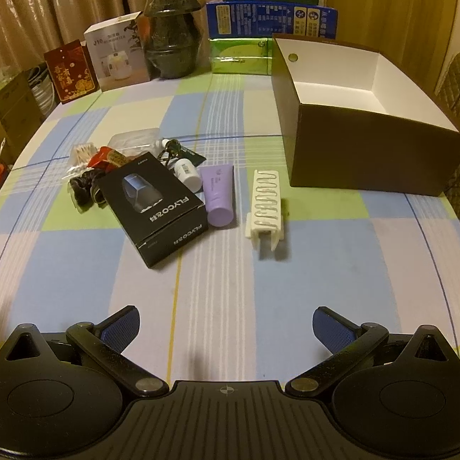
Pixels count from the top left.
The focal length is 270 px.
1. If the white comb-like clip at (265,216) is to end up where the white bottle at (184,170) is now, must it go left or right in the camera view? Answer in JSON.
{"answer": "left"}
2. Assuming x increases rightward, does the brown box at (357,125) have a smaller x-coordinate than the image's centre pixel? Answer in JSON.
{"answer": "no"}
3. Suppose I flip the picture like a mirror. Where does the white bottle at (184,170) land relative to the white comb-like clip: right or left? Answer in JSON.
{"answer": "right"}
